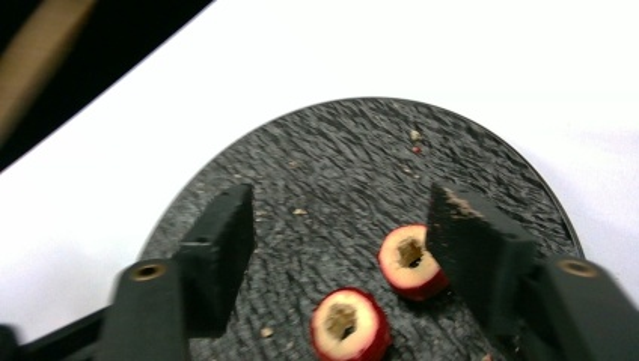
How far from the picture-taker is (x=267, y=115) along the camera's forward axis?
0.265 metres

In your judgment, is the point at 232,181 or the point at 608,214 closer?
the point at 608,214

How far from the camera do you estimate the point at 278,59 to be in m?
0.311

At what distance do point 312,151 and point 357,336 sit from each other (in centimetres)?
11.3

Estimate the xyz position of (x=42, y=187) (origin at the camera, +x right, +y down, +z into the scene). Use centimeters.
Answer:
(-27.5, 0.7, 32.4)

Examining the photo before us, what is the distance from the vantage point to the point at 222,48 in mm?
368

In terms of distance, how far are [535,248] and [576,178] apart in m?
0.116

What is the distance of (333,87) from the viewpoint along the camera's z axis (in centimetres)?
25.5

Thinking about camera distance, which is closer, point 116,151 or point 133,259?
point 133,259

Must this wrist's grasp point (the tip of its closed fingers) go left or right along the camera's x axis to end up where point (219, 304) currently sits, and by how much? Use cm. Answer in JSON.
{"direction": "left", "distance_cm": 3.0}

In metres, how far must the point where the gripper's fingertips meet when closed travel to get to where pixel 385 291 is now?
0.054

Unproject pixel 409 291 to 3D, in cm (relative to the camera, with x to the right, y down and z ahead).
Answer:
(3.4, 4.2, 12.3)

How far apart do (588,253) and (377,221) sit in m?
0.086

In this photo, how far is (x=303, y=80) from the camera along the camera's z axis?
0.908ft

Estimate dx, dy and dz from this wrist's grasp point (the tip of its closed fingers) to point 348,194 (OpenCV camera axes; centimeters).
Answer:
(0.7, 0.1, 6.4)

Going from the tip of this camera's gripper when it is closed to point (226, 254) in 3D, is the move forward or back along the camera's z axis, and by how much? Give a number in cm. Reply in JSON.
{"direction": "back", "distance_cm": 3.8}

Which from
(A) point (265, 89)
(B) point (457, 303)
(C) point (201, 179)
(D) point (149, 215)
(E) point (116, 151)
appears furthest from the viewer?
(E) point (116, 151)

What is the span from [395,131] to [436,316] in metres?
0.098

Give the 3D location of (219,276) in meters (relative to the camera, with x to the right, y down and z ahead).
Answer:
(-0.021, 0.020, 0.070)

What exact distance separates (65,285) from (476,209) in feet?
0.906

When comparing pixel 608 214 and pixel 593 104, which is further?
pixel 593 104

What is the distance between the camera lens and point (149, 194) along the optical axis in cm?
25.9

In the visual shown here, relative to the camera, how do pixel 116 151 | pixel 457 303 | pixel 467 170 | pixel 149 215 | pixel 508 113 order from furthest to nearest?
pixel 116 151 > pixel 149 215 > pixel 508 113 > pixel 467 170 > pixel 457 303

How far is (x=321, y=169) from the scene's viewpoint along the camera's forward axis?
0.192 m

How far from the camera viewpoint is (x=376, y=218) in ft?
0.534

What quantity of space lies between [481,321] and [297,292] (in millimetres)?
98

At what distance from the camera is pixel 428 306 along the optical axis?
0.128 m
